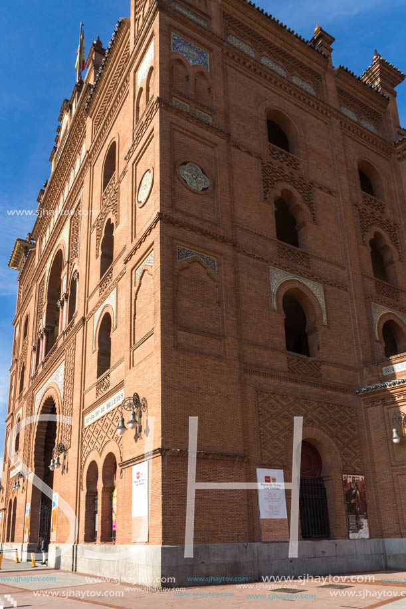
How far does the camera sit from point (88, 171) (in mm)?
20578

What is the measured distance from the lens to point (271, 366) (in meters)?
13.3

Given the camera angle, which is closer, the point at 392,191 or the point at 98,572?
the point at 98,572

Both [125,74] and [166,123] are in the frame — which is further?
[125,74]

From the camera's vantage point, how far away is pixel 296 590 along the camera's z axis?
9242 mm

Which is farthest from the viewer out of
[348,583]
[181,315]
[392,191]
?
[392,191]

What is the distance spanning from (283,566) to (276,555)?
0.27 metres

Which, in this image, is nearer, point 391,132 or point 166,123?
point 166,123

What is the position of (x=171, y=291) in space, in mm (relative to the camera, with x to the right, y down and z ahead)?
(-673, -286, 12062)

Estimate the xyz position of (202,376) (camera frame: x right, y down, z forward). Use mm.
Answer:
(-14, 1513, 11695)

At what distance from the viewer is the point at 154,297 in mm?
12125

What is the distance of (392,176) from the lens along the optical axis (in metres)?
20.7

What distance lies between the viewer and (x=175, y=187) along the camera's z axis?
1343 cm

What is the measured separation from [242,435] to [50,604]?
5098 millimetres

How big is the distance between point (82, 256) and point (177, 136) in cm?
679

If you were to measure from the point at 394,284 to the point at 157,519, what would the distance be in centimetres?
1157

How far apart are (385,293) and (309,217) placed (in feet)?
11.5

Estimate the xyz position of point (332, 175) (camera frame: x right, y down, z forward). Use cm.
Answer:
(421, -418, 1817)

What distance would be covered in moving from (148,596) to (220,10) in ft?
53.0

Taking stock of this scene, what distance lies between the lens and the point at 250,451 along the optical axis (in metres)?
11.9

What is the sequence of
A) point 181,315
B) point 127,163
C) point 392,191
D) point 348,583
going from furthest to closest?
point 392,191
point 127,163
point 181,315
point 348,583

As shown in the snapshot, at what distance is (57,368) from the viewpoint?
2038 cm

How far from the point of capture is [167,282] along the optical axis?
1208 centimetres
